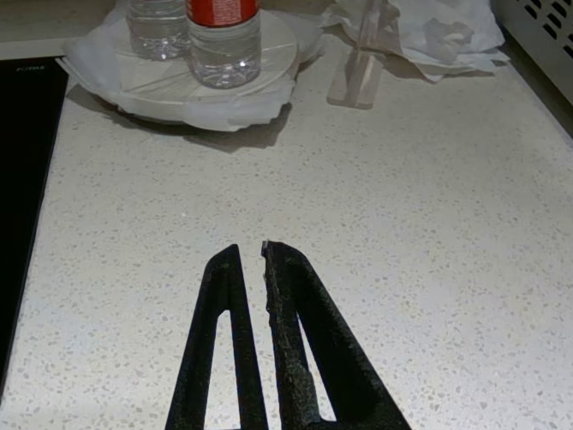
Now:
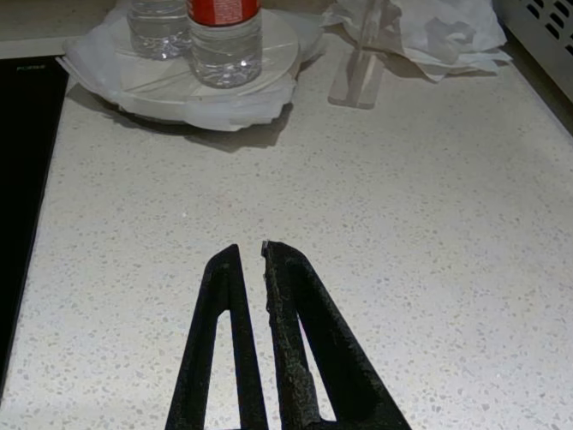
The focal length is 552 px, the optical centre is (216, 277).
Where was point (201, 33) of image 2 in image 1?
[200, 34]
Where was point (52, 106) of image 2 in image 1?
[52, 107]
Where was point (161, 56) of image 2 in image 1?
[160, 57]
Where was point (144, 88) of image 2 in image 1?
[143, 89]
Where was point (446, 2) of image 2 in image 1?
[444, 2]
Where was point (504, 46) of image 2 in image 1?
[502, 47]
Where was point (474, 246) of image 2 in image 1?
[473, 245]
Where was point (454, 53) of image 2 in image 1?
[452, 53]
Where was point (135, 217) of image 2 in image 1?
[135, 217]
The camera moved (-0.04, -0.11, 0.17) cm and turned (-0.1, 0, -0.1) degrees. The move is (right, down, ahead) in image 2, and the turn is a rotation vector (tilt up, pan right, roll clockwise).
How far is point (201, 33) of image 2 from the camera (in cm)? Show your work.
Same point in image 1: (200, 34)
Lens distortion: small
With the camera's turn undone = (200, 34) rotated by (0.1, 0, 0.1) degrees = (200, 33)
Shift in x = 200 - 201 = -1 px, too small to triangulate
Depth by eye ~ 46.8 cm
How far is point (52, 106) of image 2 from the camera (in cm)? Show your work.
Same point in image 1: (52, 107)
Lens distortion: small
With the camera's turn undone = (52, 107) rotated by (0.1, 0, 0.1) degrees = (52, 106)
Shift in x = 52 - 52 = 0 px, too small to triangulate
Depth by eye ~ 53.8 cm
